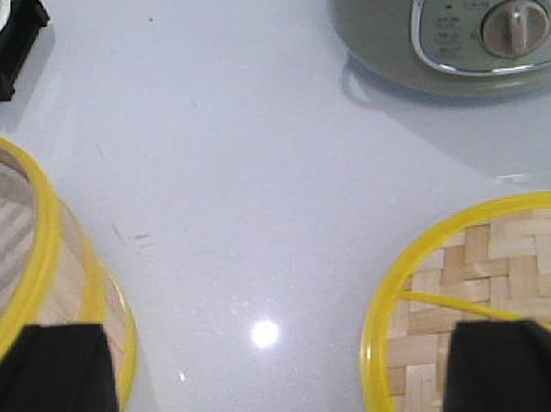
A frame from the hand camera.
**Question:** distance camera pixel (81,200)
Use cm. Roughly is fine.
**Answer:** 57 cm

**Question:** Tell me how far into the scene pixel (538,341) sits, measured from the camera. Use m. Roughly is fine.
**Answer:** 0.10 m

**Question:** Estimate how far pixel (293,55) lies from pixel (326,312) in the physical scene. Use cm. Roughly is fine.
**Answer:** 25 cm

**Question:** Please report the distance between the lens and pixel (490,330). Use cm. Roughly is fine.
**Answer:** 11 cm

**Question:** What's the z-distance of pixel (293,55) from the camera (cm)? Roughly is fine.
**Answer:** 63 cm

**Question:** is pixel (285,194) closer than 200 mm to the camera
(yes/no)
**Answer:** no

